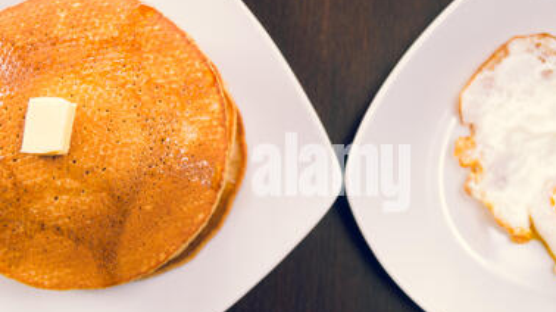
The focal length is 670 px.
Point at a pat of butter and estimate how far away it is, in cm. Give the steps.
Location: (47, 125)
Edge pixels: (38, 153), (59, 97)
Size in the image = √((59 - 38)² + (153 - 97)²) = 60 px
Physical size ≈ 2.6 cm
Depth = focal length · physical size / size in the image = 670 · 2.6 / 60 = 29.0 cm
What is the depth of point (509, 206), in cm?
36.0
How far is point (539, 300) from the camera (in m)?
0.36
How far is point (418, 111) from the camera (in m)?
0.35
